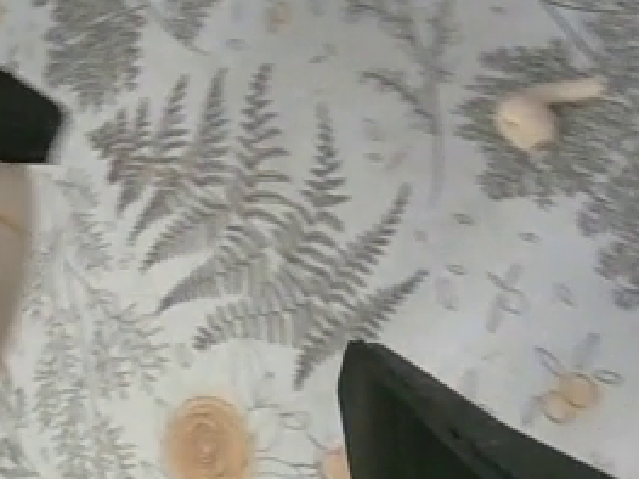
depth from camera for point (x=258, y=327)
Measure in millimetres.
It's 373 millimetres away.

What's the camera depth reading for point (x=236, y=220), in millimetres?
Depth: 381 millimetres.

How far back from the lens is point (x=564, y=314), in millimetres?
The camera is 319 millimetres from point (x=564, y=314).

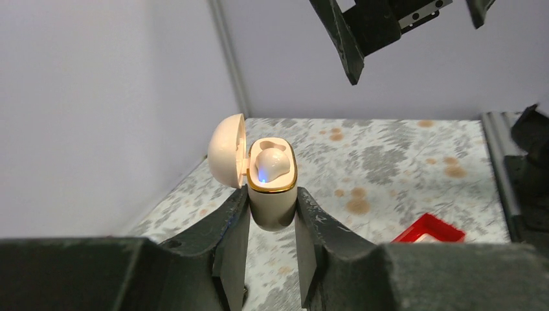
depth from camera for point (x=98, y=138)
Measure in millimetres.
It's 569 millimetres away.

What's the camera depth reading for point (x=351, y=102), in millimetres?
Depth: 861 millimetres.

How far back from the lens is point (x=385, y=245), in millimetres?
The camera is 35 millimetres from point (x=385, y=245).

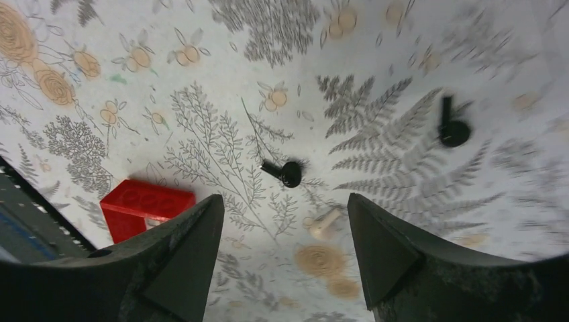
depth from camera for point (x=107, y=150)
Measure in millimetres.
It's 238 millimetres away.

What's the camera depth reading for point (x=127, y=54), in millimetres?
Depth: 190 millimetres.

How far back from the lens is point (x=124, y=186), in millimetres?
The camera is 241 millimetres from point (x=124, y=186).

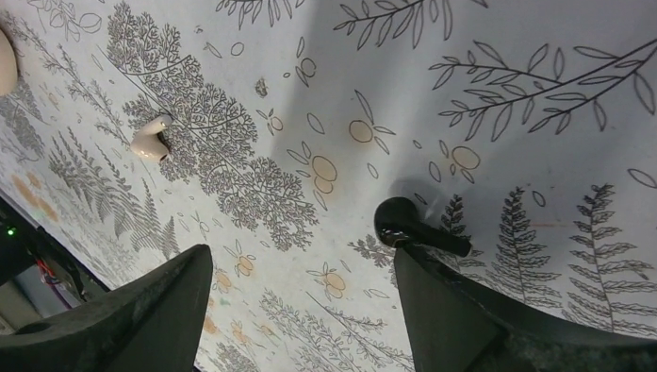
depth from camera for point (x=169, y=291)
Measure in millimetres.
It's 100 millimetres away.

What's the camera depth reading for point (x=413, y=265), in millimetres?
Depth: 126 millimetres.

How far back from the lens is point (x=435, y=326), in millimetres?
The camera is 105 millimetres from point (x=435, y=326).

